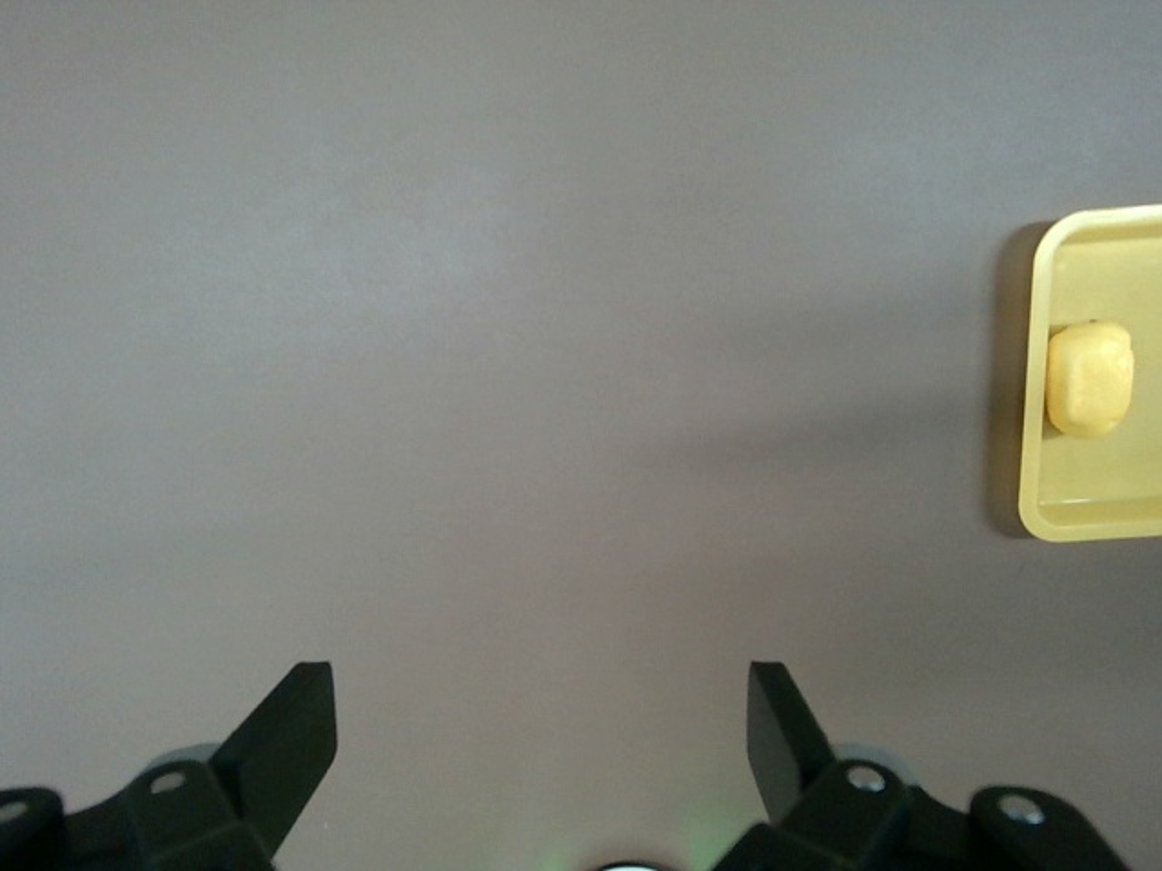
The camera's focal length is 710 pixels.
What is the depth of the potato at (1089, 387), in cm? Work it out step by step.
Real span ≈ 8.9 cm
Edges: (1089, 322), (1089, 436)
Span in pixels = 436 − 322 = 114 px
Depth = focal length × real span ÷ span in pixels = 710 × 8.9 ÷ 114 = 55.4 cm
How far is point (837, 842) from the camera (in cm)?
8.8
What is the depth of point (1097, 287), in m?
0.543
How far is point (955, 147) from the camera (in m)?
0.527
